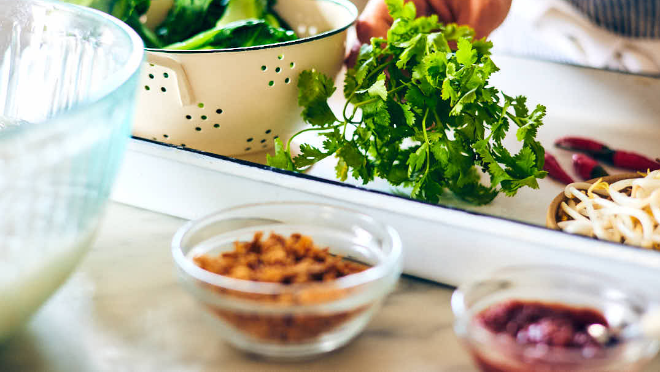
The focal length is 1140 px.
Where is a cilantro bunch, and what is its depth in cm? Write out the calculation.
Pixel: (420, 114)
Edge pixels: (301, 94), (535, 134)
Apparent size = √((535 - 301)² + (134 - 94)²) = 237 px
Real size ≈ 15.5 cm
Distance from the camera = focal length · real size / apparent size = 1140 · 15.5 / 237 = 74.6 cm
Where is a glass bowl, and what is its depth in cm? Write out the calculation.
Pixel: (293, 302)
Edge pixels: (178, 275), (397, 277)
Apparent size = √((397 - 178)² + (277 - 275)²) = 219 px
Real size ≈ 11.5 cm
Distance from the camera = focal length · real size / apparent size = 1140 · 11.5 / 219 = 59.9 cm
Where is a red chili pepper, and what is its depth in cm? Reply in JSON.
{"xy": [609, 154], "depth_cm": 85.8}
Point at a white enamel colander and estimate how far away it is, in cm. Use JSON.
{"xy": [244, 74], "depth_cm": 75.0}
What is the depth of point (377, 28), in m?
0.853
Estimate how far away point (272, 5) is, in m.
0.898
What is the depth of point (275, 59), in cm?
75.6
